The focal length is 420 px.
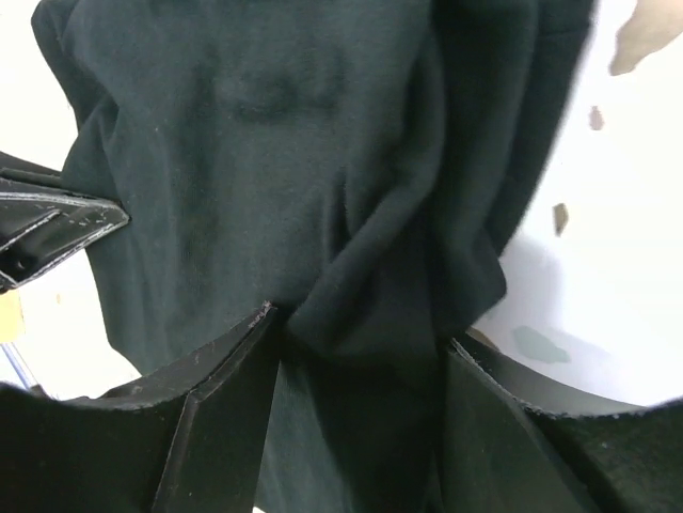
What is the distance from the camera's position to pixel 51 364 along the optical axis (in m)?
0.539

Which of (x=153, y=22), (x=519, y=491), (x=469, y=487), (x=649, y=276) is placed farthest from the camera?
(x=153, y=22)

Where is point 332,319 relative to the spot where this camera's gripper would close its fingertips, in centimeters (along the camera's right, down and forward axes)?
(-0.4, -0.2, -3.0)

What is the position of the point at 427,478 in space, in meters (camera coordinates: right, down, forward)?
(0.024, 0.066, 0.129)

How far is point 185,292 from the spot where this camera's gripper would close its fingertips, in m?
0.082

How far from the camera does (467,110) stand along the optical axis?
10.9cm

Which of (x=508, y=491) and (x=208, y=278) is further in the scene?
(x=208, y=278)

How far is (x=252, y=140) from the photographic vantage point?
0.471 feet

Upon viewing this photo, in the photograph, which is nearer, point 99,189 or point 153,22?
point 153,22

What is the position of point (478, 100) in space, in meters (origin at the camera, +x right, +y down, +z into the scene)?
(0.033, -0.042, 0.108)

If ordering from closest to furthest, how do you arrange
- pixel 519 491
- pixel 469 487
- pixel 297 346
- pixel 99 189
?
pixel 519 491, pixel 469 487, pixel 297 346, pixel 99 189

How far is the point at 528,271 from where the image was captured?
0.124 metres

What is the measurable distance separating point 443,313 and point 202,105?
11.4 cm

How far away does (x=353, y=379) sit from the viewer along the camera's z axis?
124 millimetres

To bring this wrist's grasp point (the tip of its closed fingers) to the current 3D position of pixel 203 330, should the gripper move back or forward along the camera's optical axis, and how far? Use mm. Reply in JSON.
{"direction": "forward", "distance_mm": 39}

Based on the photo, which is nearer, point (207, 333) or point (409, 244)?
point (409, 244)

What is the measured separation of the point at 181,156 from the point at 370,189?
9.1 cm

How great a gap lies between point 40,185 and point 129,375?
7.49 inches

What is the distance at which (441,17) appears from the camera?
0.105 meters

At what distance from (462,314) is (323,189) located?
55 mm

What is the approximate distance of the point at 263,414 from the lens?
120mm

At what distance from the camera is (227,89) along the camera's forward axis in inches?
5.63

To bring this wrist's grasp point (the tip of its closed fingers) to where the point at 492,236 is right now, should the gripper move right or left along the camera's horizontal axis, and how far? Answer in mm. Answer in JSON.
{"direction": "right", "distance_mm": 44}

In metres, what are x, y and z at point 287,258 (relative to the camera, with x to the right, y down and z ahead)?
(-0.020, -0.002, 0.136)

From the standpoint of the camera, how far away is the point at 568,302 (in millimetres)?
119

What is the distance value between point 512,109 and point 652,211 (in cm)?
4.2

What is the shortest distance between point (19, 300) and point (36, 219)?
442 mm
